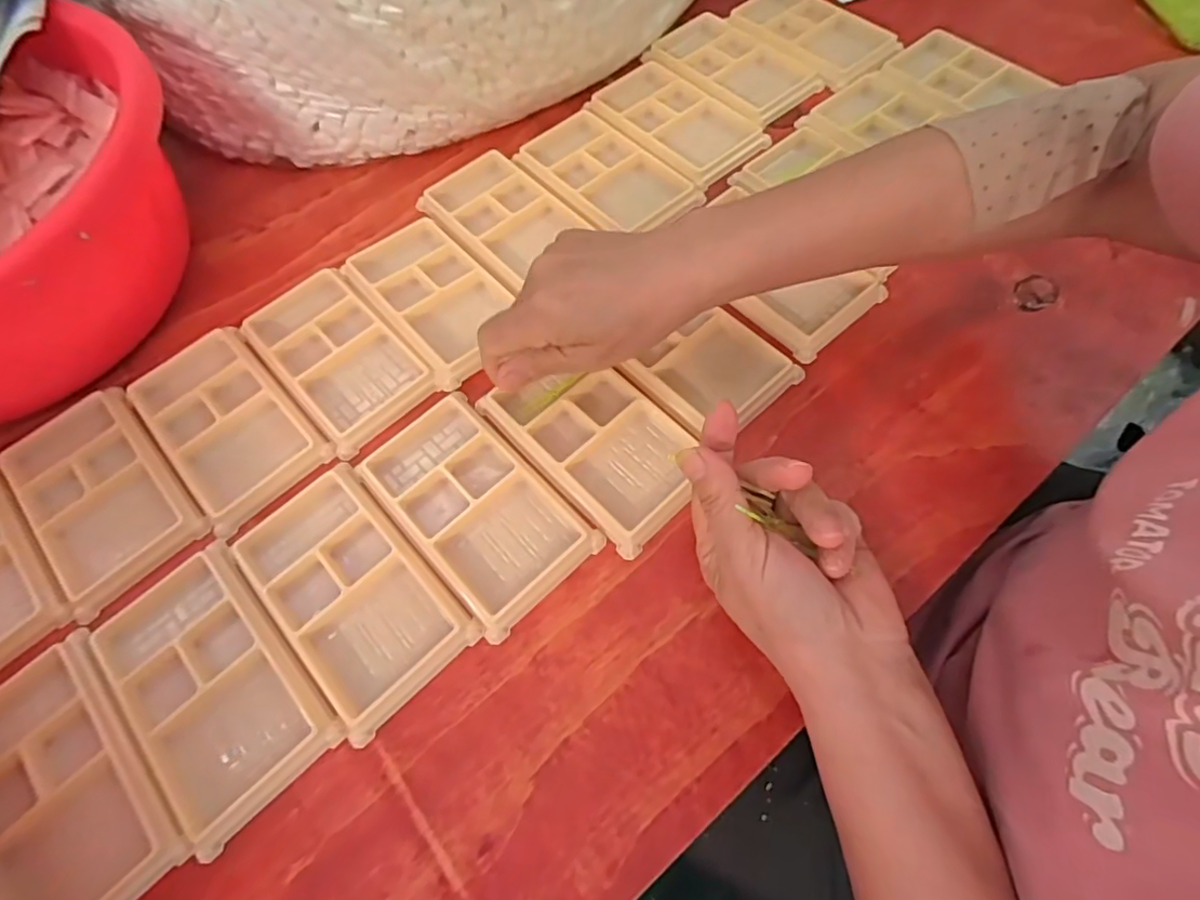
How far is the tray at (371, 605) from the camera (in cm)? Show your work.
Edges: (275, 511), (419, 689)
True size ≈ 12.4 cm
Apparent size = sqrt((419 - 275)^2 + (689 - 511)^2) = 229 px
Focal length ≈ 600 px
Depth = focal length * true size / apparent size = 600 * 12.4 / 229 = 32.5 cm
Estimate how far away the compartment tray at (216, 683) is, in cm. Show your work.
Edges: (141, 596), (274, 798)
True size ≈ 12.4 cm
Apparent size = sqrt((274 - 141)^2 + (798 - 596)^2) = 242 px
Depth = focal length * true size / apparent size = 600 * 12.4 / 242 = 30.7 cm
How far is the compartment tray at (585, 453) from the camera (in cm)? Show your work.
Edges: (487, 393), (640, 552)
True size ≈ 13.1 cm
Apparent size = sqrt((640 - 487)^2 + (552 - 393)^2) = 221 px
Depth = focal length * true size / apparent size = 600 * 13.1 / 221 = 35.6 cm
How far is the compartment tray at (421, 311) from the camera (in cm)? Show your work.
Edges: (375, 244), (479, 369)
True size ≈ 11.1 cm
Apparent size = sqrt((479 - 375)^2 + (369 - 244)^2) = 163 px
Depth = focal length * true size / apparent size = 600 * 11.1 / 163 = 40.9 cm
